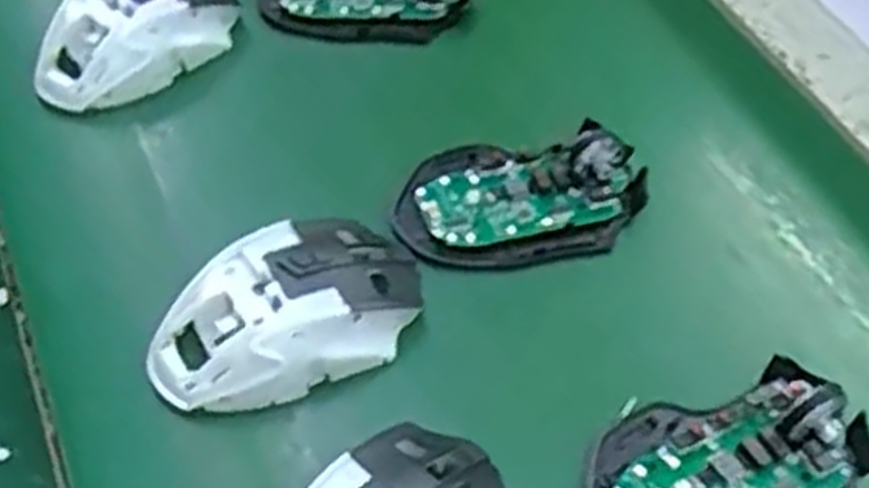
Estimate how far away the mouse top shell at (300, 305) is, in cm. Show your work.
Endpoints: (145, 367), (415, 259)
Real size ≈ 12.2 cm
Size in the image = √((415 - 145)² + (367 - 259)²) = 291 px
Focal length ≈ 1080 px
Distance = focal length · real size / size in the image = 1080 · 12.2 / 291 = 45.3 cm
